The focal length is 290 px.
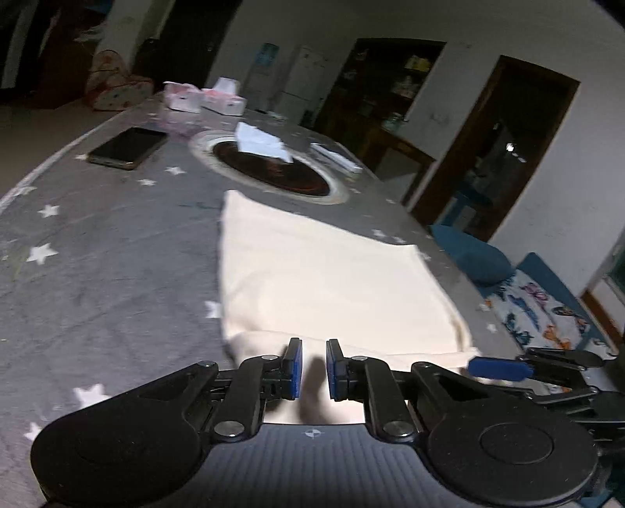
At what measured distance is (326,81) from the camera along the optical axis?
413.4 cm

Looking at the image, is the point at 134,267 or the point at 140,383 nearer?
the point at 140,383

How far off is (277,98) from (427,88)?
2425 mm

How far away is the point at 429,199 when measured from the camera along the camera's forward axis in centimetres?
246.8

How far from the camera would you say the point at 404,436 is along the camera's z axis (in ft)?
0.186

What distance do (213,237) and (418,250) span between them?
1.164 ft

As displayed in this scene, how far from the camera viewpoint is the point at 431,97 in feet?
7.920

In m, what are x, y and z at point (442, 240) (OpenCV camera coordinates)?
(0.608, -0.160, 1.276)

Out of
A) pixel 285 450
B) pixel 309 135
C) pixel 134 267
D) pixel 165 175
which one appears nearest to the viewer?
pixel 285 450

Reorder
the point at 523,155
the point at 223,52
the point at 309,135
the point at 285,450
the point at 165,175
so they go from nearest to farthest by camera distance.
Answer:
1. the point at 285,450
2. the point at 165,175
3. the point at 309,135
4. the point at 523,155
5. the point at 223,52

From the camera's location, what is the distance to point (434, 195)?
246.0 centimetres

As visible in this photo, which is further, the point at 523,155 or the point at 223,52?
the point at 223,52

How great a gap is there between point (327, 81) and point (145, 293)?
515.6 centimetres

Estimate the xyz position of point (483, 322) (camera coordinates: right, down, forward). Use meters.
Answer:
(0.258, 0.072, 0.385)

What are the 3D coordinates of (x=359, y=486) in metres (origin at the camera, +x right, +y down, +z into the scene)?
(0.009, 0.040, 0.044)

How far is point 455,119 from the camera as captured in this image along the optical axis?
2.166 meters

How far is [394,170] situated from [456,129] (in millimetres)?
861

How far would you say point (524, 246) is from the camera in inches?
61.98

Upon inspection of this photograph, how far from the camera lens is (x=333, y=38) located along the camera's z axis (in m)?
3.632

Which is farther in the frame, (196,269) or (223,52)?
(223,52)

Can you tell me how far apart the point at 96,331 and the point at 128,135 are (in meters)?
0.364

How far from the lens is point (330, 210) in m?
0.442

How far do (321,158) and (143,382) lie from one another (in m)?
0.693
